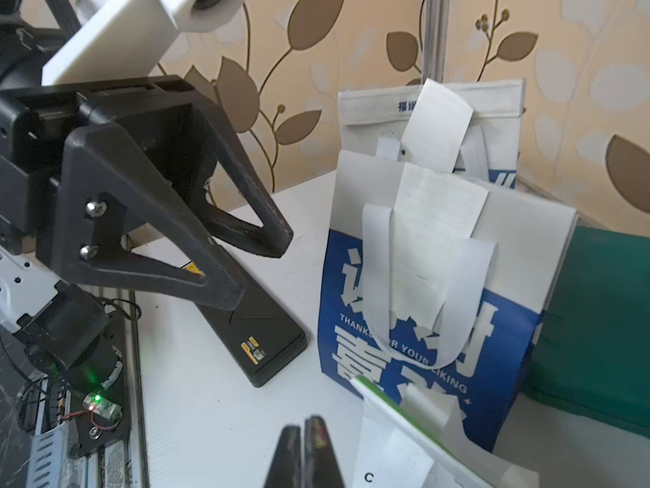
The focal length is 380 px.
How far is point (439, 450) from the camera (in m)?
0.176
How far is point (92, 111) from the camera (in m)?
0.163
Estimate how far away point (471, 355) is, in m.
0.327
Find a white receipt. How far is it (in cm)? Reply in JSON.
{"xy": [438, 201], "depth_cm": 32.0}
